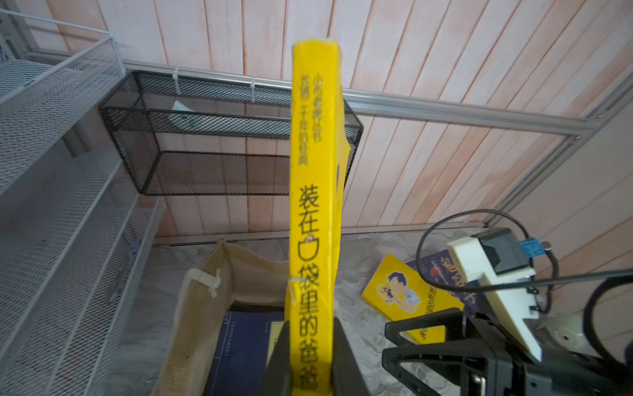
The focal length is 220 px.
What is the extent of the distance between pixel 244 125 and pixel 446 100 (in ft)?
1.518

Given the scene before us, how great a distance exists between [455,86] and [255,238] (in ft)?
1.956

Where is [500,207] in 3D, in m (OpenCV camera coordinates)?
(0.678, 0.017, 0.788)

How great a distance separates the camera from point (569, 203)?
0.637 m

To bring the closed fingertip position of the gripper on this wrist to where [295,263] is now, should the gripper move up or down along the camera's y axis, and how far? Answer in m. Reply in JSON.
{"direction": "up", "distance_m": 0.034}

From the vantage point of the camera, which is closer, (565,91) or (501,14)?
(501,14)

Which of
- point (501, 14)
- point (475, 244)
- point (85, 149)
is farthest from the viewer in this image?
point (501, 14)

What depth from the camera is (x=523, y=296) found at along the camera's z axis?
6.48 inches

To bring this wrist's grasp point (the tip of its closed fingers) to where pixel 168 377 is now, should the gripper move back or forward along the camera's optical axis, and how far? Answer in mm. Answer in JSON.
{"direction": "forward", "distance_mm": 128}

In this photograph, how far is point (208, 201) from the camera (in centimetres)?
54.8

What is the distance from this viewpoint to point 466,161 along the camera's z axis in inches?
25.15

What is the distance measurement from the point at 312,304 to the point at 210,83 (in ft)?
1.308

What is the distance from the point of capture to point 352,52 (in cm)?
40.7

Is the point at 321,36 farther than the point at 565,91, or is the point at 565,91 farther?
the point at 565,91

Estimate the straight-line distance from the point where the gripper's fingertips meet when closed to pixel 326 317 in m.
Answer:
0.039

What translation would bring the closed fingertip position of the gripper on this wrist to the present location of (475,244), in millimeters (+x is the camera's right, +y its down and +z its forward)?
(133, -19, 83)

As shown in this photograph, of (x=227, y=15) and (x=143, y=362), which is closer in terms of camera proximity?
(x=227, y=15)

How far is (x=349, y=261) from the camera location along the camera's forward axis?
61.9 centimetres

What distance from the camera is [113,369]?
390mm

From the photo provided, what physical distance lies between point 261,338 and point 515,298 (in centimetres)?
34.3

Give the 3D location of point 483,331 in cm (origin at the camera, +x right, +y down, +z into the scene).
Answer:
(15.4, 10.7, 19.8)

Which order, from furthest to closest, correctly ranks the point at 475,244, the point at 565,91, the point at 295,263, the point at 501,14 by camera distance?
the point at 565,91
the point at 501,14
the point at 475,244
the point at 295,263

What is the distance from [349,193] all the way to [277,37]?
389mm

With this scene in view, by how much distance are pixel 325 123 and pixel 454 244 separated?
185 millimetres

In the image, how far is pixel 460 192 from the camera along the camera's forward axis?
28.29 inches

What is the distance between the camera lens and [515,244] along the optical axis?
173 mm

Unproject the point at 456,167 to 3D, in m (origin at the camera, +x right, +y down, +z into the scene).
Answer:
(0.425, -0.096, 0.647)
